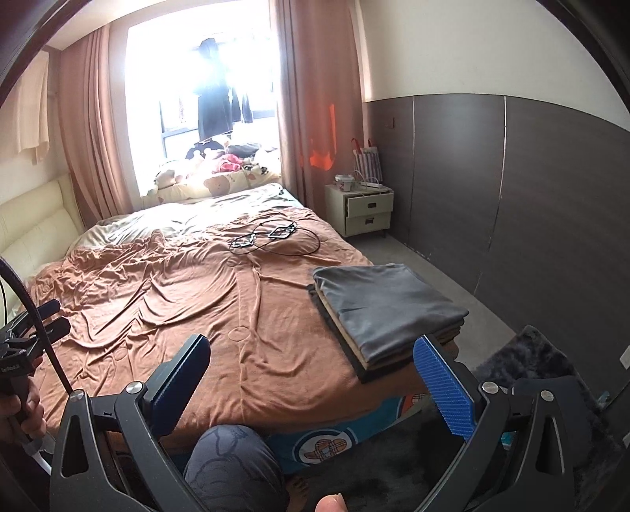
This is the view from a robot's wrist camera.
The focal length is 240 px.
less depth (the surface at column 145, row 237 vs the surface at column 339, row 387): the surface at column 339, row 387
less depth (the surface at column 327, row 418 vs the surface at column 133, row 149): the surface at column 327, row 418
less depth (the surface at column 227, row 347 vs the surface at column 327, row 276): the surface at column 227, row 347
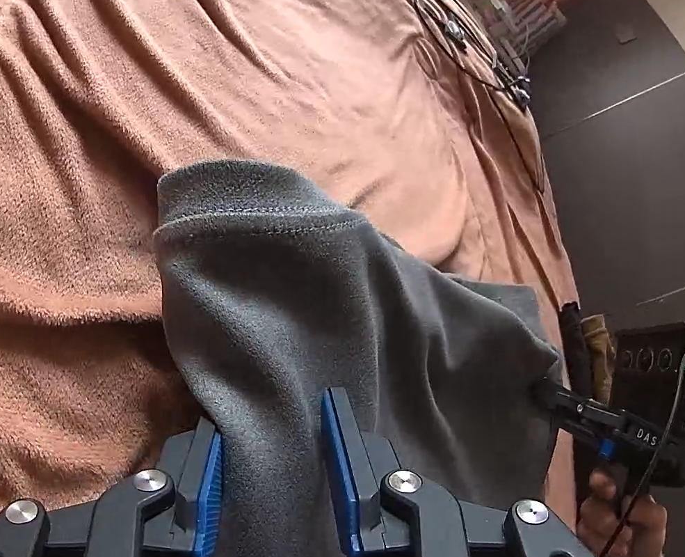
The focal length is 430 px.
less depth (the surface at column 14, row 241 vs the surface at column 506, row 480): the surface at column 14, row 241
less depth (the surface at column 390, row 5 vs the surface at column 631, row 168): the surface at column 390, row 5
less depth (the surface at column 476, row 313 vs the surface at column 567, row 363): the surface at column 476, row 313
